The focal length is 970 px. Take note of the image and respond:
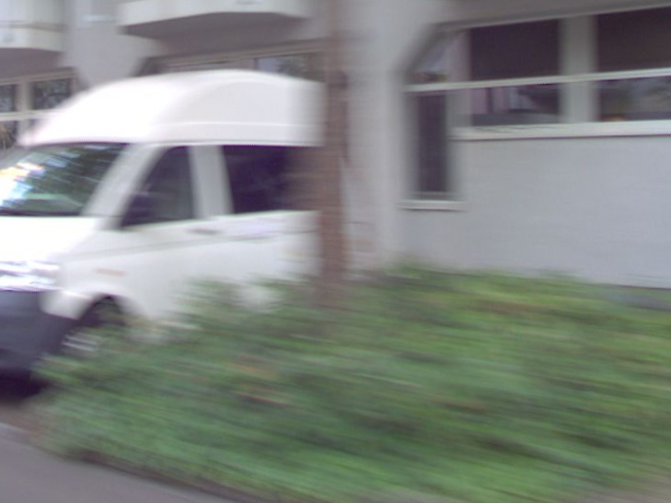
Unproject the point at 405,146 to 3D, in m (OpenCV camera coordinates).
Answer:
(0.82, -1.24, 11.95)

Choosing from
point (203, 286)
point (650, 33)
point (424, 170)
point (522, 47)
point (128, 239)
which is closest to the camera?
point (128, 239)

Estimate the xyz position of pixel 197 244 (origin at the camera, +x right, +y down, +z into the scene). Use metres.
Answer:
(-1.06, -0.05, 7.45)

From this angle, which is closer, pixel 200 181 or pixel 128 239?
pixel 128 239

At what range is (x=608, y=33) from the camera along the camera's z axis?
10.7 meters

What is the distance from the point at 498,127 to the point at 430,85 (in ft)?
3.16

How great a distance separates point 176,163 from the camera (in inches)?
310

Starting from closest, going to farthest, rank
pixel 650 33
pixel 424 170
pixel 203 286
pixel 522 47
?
pixel 203 286 < pixel 650 33 < pixel 522 47 < pixel 424 170

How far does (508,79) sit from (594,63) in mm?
923

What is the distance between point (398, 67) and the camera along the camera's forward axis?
11.7m

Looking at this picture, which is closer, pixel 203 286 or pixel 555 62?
pixel 203 286

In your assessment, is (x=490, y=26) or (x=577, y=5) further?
(x=490, y=26)

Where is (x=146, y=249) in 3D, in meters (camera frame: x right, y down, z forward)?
(-1.36, -0.01, 6.95)

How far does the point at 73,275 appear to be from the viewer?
6395 mm

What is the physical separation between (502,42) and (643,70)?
1571mm

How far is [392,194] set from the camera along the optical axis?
11.8m

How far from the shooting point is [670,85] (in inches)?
505

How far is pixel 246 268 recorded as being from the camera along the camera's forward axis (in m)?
7.92

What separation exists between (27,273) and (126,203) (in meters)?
2.09

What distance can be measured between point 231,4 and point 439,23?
2478 mm

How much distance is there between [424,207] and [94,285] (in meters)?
6.09

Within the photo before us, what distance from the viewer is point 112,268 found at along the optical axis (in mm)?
6650

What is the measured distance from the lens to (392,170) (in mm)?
11823
